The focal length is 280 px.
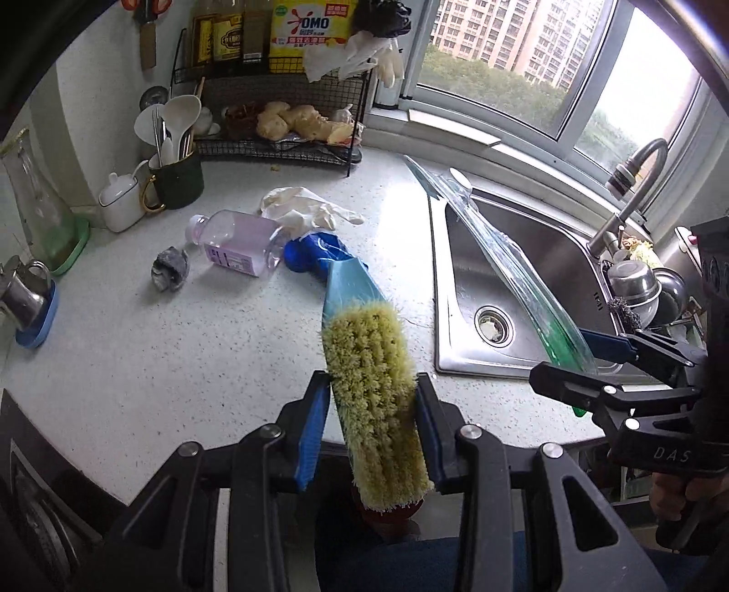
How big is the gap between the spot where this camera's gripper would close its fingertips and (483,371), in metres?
0.212

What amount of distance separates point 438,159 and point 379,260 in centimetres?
31.8

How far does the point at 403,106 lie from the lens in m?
0.510

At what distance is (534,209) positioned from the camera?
53.2cm

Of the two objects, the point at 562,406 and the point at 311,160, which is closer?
the point at 562,406

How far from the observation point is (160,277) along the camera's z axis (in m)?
0.288

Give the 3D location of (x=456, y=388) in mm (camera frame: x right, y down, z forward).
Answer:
(96, 90, 285)

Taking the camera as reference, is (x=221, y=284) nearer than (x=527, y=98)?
Yes

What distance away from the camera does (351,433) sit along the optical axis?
0.092 meters

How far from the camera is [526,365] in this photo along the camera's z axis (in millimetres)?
303

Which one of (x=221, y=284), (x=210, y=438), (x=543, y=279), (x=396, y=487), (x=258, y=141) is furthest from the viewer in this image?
(x=543, y=279)

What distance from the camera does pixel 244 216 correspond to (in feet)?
1.103

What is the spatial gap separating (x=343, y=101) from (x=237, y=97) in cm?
21.0

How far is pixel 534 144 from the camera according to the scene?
54.5 centimetres

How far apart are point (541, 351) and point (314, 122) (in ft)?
2.223

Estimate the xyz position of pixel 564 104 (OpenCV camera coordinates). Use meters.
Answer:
(0.505, -0.519, 0.439)

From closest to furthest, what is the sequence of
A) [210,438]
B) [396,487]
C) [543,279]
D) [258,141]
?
[396,487], [210,438], [258,141], [543,279]

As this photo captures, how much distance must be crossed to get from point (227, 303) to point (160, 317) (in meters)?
0.101

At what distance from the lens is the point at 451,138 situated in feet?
1.620

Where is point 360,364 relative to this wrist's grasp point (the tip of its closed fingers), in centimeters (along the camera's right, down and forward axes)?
(-0.3, -1.3, -3.0)

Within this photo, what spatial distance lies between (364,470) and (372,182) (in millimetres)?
505

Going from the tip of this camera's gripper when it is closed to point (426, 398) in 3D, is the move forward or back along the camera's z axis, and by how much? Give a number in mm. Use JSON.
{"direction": "back", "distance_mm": 41}

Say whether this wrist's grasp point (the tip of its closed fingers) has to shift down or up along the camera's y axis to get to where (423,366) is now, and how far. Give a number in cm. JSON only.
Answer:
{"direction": "down", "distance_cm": 3.6}

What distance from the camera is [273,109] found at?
1.300 ft

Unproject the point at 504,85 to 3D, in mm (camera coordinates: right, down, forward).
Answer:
(323, -525, 451)

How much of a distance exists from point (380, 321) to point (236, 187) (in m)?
0.472

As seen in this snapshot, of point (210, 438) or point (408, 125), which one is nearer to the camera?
point (210, 438)
